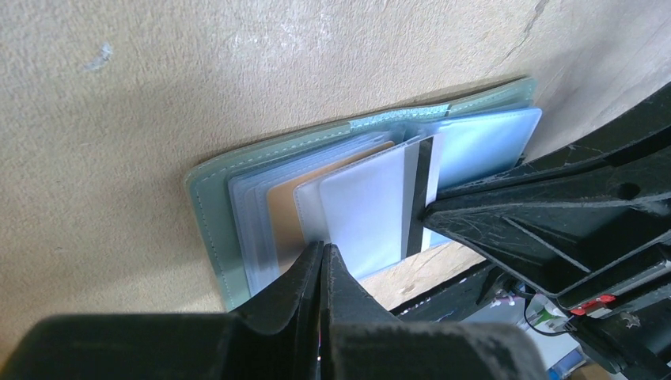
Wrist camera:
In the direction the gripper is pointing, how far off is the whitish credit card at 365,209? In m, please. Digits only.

0.013

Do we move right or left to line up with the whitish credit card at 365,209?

right

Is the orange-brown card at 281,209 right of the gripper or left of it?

left

